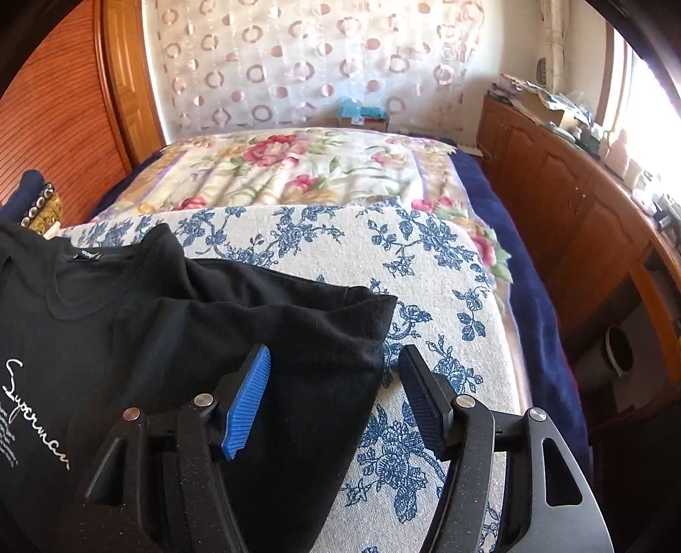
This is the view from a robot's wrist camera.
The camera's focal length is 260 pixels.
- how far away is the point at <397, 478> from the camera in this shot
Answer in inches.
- The point at <397, 478> sits about 3.4 inches away.
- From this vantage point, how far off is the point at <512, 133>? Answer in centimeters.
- That's 108.0 centimeters.
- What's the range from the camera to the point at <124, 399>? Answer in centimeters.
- It's roughly 9.0 centimeters from the lens.
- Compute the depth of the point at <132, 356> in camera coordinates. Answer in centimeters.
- It's about 10.8 centimeters away.
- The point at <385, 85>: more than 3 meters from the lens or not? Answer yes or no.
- no
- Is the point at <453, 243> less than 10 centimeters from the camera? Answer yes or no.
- no
